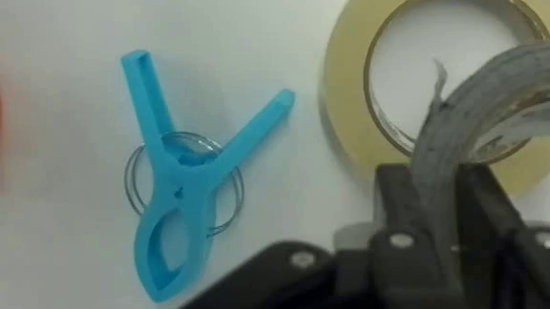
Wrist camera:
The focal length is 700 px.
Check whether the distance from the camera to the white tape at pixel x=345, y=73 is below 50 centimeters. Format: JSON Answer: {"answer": true}
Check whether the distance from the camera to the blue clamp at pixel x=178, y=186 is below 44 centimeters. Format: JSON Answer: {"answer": true}
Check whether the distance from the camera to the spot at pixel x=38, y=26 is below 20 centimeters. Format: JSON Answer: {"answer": false}
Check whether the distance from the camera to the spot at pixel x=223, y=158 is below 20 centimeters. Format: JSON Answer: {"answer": false}
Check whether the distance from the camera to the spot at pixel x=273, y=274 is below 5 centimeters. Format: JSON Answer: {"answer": false}
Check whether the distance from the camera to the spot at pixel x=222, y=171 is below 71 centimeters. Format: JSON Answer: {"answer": true}
